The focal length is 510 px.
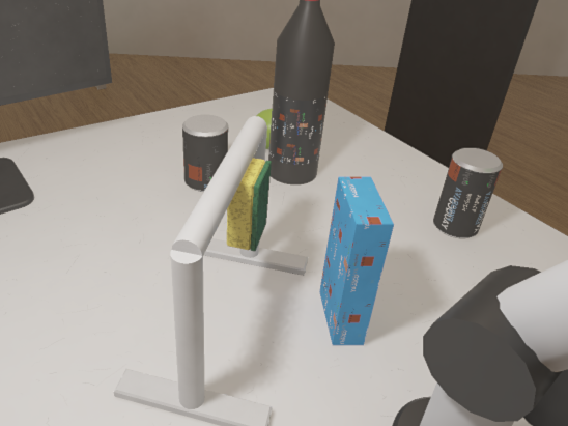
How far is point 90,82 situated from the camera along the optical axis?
32.25 inches

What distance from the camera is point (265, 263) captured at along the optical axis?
0.697 metres

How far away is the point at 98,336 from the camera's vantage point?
1.904 ft

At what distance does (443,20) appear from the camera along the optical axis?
2.240 m

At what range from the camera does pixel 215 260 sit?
707 millimetres

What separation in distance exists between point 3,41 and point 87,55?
12.9cm

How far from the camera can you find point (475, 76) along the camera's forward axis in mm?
2193

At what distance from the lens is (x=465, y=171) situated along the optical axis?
73.4 centimetres

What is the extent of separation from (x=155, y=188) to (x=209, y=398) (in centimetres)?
42.2

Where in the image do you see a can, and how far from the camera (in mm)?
(203, 148), 793 mm

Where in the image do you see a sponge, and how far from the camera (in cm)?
(249, 206), 52.6 cm

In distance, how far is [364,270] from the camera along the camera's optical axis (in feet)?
1.770

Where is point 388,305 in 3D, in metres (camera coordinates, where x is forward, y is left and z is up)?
(0.668, -0.130, -0.117)

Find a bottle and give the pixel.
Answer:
(301,91)

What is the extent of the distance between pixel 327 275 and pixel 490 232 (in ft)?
1.060

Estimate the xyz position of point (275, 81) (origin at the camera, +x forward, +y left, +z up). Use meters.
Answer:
(0.809, 0.015, 0.209)
